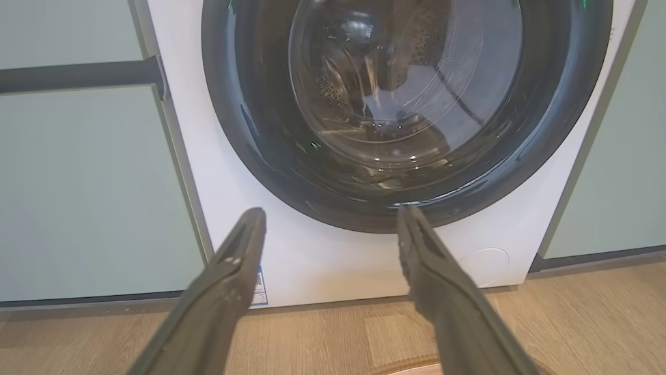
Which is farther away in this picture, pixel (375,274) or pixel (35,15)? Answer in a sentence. Given pixel (375,274) and pixel (35,15), the farther one from the lens is pixel (375,274).
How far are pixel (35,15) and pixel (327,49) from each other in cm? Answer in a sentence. Going straight from pixel (35,15) to pixel (327,49) covers 33.0 cm.
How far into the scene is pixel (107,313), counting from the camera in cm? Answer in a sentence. The distance between the lens and pixel (107,313) is 69.0 cm.
